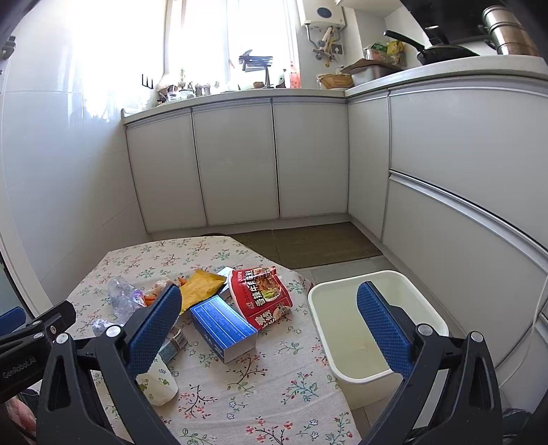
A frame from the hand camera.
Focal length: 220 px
How far apart, point to point, are pixel x=258, y=167 and the blue box near x=223, y=328?
That's roughly 89.2 centimeters.
what is distance of pixel x=175, y=75 to the camera
Around 131.0 centimeters.
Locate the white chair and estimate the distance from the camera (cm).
I can't tell, because I don't see any white chair.
Give the pixel coordinates of a white bin.
x=403, y=288
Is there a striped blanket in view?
nope
From where this photo was taken, how far away is pixel x=228, y=317?
I'd estimate 29.3 centimeters.
